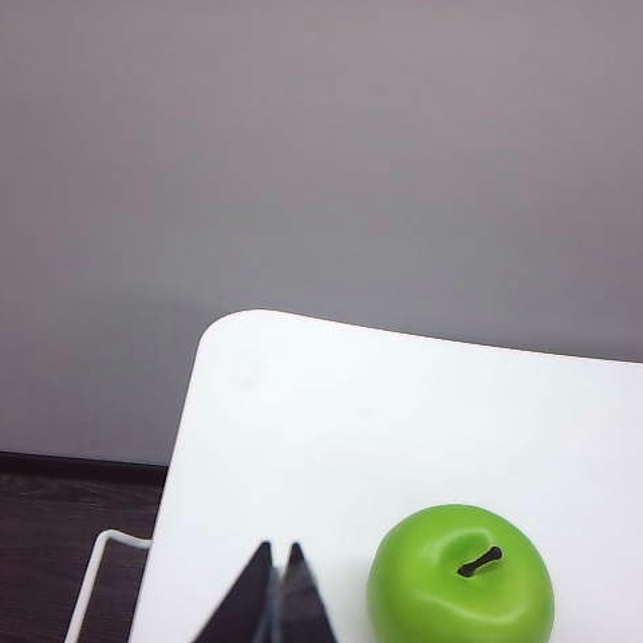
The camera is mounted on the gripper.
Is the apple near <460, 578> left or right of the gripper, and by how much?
Right 0.059 m.

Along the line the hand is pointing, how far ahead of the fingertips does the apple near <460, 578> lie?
0.105 m.

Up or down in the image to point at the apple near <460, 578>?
Down.

